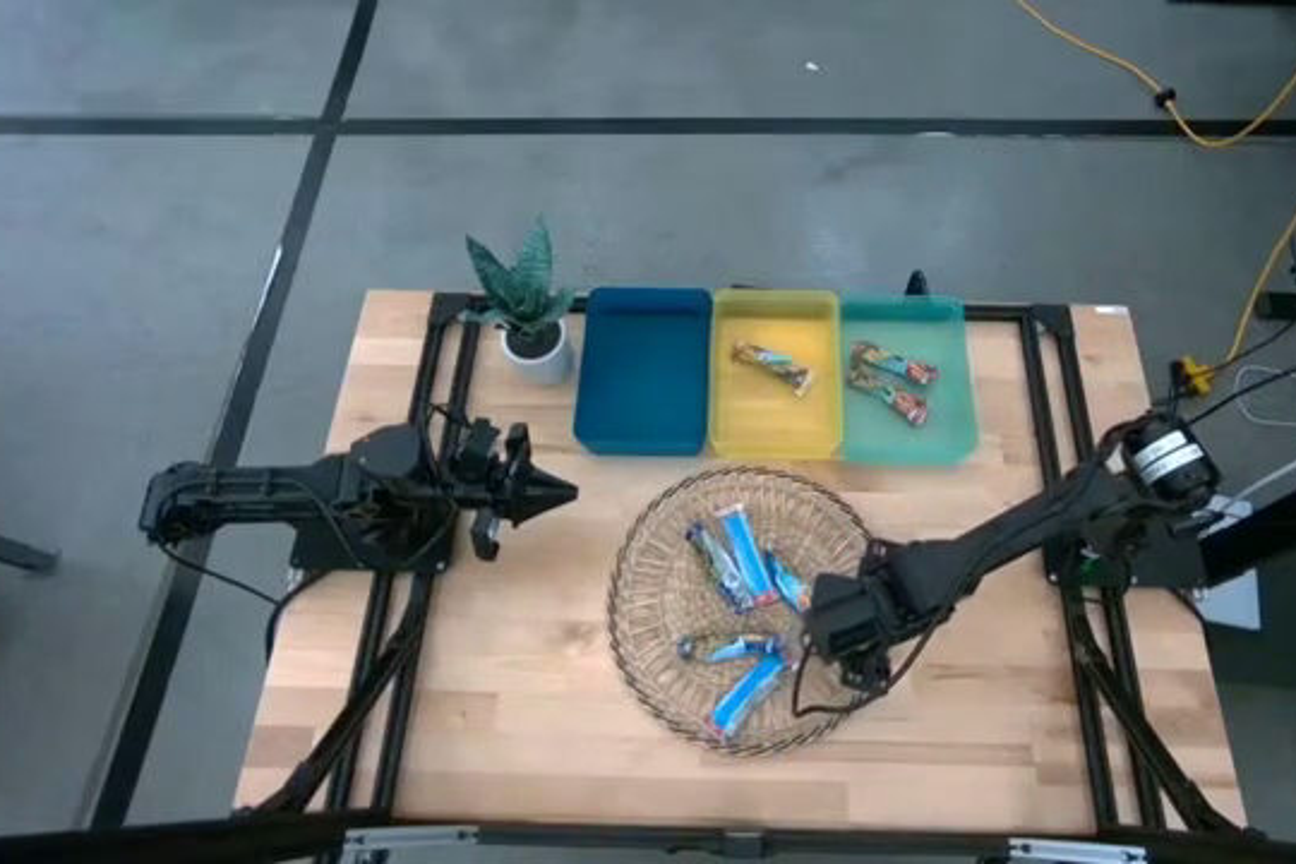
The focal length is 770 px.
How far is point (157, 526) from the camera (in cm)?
86.9
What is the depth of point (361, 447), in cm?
80.0
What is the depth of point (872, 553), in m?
0.928
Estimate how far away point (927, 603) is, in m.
0.730
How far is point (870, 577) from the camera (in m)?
0.792
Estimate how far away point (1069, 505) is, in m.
0.672
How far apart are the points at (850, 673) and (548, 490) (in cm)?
40.3
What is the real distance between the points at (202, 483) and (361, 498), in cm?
18.0
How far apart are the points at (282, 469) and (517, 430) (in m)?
0.263
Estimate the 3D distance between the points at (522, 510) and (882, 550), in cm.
43.0
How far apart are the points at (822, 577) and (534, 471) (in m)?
0.359
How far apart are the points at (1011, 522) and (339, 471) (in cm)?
72.2
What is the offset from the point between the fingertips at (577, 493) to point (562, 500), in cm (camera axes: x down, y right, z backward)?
0.8, -1.5, 0.7
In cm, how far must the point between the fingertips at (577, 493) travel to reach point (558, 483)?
2.5
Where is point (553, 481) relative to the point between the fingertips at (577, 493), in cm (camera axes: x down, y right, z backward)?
-1.4, -2.8, 0.2
